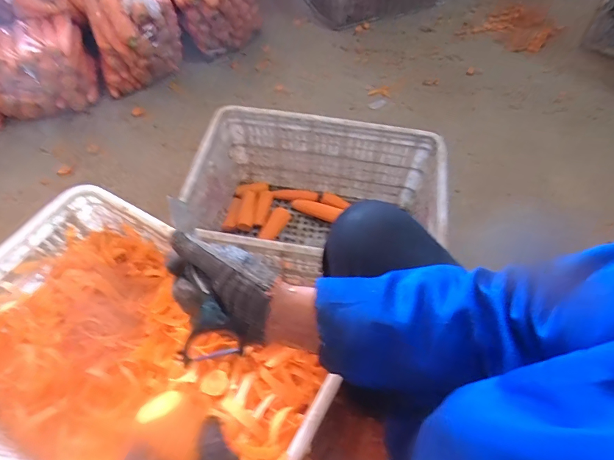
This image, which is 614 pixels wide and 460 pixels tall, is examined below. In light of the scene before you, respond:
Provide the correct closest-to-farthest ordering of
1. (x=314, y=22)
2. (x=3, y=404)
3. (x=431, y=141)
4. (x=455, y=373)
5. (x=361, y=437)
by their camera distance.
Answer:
(x=455, y=373) → (x=3, y=404) → (x=361, y=437) → (x=431, y=141) → (x=314, y=22)

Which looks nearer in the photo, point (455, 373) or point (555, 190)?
point (455, 373)

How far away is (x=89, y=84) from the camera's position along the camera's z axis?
138.8cm

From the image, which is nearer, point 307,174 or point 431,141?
point 431,141

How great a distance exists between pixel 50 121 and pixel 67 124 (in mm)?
52

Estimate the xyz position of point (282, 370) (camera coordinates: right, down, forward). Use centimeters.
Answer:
(-3.9, 22.2, 64.9)

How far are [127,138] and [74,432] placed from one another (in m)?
1.043

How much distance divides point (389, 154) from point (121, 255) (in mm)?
642

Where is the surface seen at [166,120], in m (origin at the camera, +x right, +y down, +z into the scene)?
(-0.489, -0.383, 1.425)

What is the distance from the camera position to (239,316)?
1.315 ft

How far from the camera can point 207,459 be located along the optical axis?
34.9 cm

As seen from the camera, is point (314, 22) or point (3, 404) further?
point (314, 22)

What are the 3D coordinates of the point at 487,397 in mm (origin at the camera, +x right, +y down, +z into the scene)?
(140, 130, 319)

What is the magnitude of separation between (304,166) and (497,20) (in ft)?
4.064

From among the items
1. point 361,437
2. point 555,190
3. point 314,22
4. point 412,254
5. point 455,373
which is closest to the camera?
point 455,373

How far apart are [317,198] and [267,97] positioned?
54.1 centimetres

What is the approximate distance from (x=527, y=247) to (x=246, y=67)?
3.724 feet

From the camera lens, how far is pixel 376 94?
145.2 centimetres

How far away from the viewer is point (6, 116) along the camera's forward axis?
1343 millimetres

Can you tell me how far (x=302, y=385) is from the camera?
25.32 inches

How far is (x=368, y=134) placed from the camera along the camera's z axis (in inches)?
37.11

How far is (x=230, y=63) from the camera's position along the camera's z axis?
1532 millimetres

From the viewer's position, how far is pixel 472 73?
1.480 metres
